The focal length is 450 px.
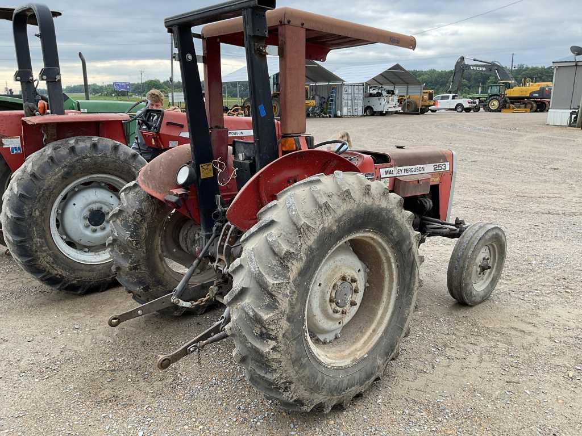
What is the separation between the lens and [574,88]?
20688 mm

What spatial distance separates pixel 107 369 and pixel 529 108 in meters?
36.4

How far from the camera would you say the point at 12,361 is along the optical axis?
10.2 feet

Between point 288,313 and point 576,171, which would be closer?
point 288,313

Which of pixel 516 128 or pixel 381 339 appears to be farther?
pixel 516 128

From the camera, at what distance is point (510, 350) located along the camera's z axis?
320 cm

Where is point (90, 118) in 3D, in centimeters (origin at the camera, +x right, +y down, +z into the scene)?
(-198, -98, 445)

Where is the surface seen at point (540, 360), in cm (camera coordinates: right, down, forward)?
(170, 97, 308)

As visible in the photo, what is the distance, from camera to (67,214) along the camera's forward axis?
4.23 meters

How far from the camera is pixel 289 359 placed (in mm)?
2135

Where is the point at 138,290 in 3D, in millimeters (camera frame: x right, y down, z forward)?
(-1115, 530, 3307)

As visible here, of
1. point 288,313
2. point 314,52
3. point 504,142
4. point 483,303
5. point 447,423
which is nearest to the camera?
point 288,313

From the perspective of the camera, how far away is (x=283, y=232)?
2072mm

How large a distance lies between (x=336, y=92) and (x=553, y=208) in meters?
27.4

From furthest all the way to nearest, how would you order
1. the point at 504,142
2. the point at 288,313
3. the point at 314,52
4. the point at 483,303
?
the point at 504,142 > the point at 483,303 > the point at 314,52 > the point at 288,313

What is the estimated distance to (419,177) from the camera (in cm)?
402

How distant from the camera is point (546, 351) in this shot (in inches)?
125

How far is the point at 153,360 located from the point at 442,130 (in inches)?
766

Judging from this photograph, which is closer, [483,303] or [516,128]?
[483,303]

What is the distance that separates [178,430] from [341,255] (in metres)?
1.30

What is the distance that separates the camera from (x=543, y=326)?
11.6 ft

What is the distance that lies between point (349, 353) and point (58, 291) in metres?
2.98

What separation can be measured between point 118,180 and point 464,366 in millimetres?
3454
